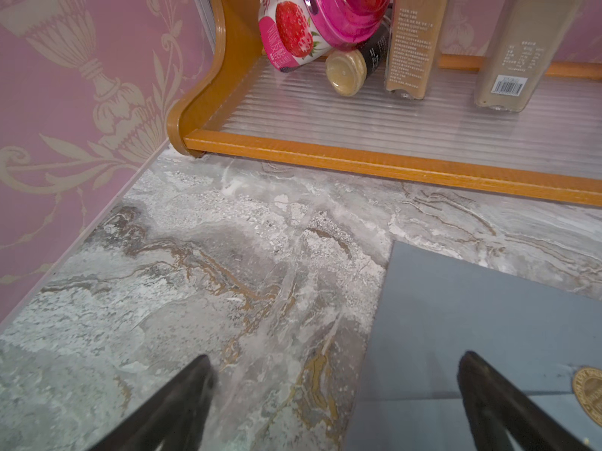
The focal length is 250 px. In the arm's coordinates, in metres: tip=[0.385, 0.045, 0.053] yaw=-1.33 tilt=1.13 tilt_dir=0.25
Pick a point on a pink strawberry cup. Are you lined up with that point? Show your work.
Pink strawberry cup: at (291, 34)
Going straight down, the gripper lands at: (337, 382)
Offset right in the image ≈ -0.039 m
Offset up in the image ≈ 0.235 m
Image right, in the arm's axes = (cos(yaw), sin(yaw)) = (cos(-1.33), sin(-1.33)) = (0.238, -0.971)
Image up, in the arm's axes = (-sin(yaw), cos(yaw)) = (0.971, 0.238)
Move = offset right · image right + offset up · image up = -0.039 · (0.238, -0.971) + 0.235 · (0.971, 0.238) = (0.219, 0.094) m
Goal = tip + move = (0.385, 0.045) + (0.219, 0.094) = (0.604, 0.139) m
Length of the move = √(0.219² + 0.094²) = 0.238 m
Lined up (within 0.02 m)? 0.238 ≥ 0.02, so no
